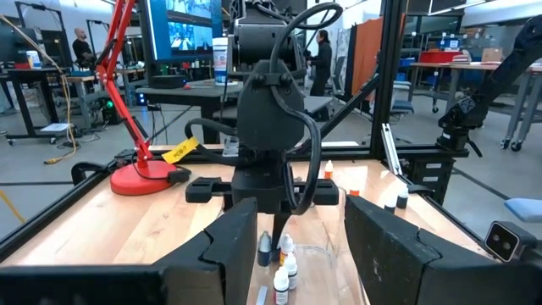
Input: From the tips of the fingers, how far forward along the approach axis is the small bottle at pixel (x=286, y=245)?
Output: 22.9 centimetres
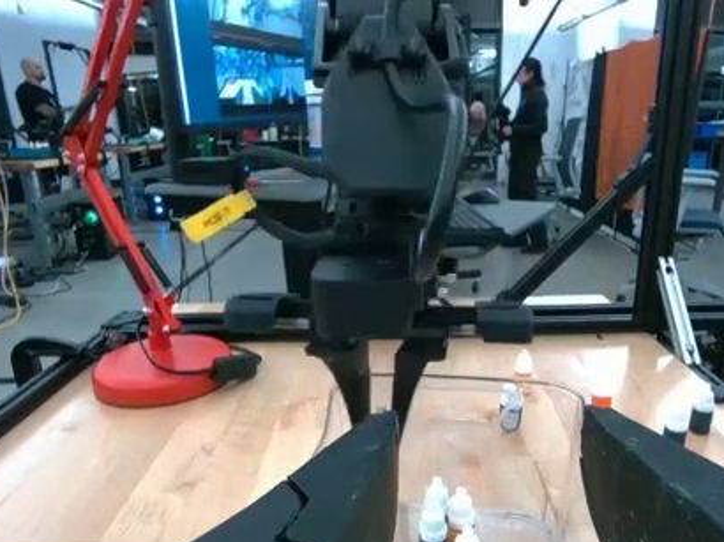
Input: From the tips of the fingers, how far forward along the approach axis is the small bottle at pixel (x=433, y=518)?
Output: 22.1 centimetres
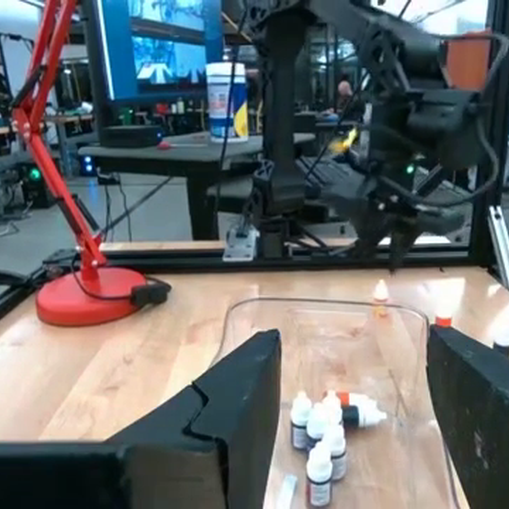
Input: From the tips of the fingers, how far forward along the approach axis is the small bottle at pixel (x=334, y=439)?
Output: 19.1 centimetres
